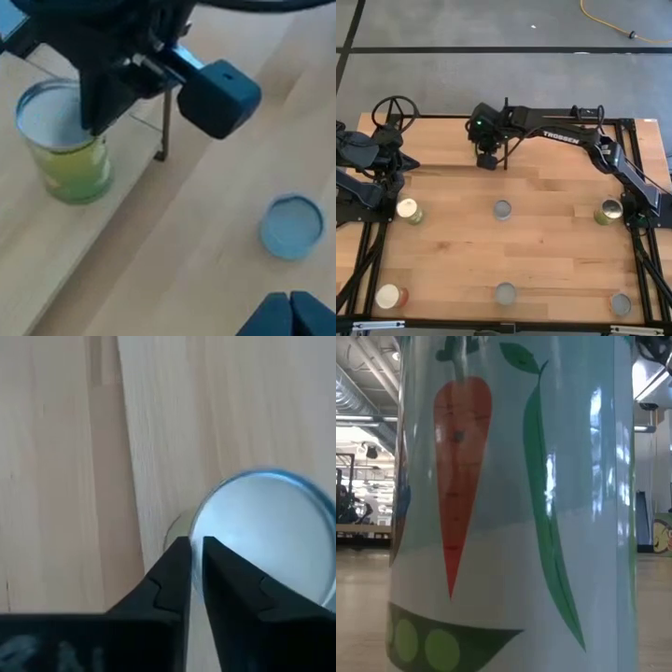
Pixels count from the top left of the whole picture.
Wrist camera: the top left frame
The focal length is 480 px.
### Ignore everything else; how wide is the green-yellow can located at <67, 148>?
4.9 centimetres

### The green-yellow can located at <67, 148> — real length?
11.4 centimetres

